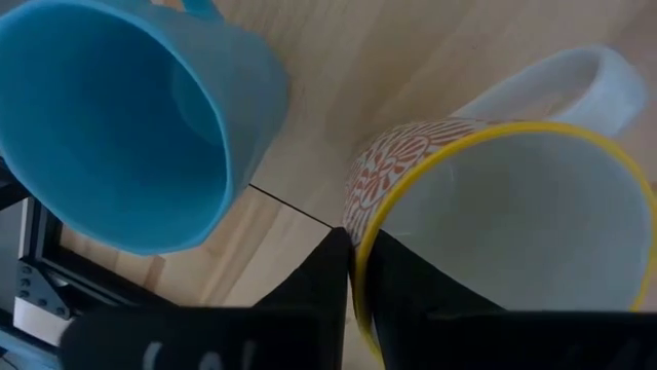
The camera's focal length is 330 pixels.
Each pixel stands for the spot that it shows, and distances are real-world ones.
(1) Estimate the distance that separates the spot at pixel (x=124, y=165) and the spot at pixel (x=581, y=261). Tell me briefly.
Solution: approx 17.4cm
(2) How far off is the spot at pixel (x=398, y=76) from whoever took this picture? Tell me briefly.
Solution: Roughly 16.3cm.
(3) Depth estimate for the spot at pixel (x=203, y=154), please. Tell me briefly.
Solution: Around 17.1cm.
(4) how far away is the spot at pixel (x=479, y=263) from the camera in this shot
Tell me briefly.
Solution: I'd estimate 14.3cm.
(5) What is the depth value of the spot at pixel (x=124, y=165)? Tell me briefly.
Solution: The camera is 13.2cm from the spot at pixel (x=124, y=165).
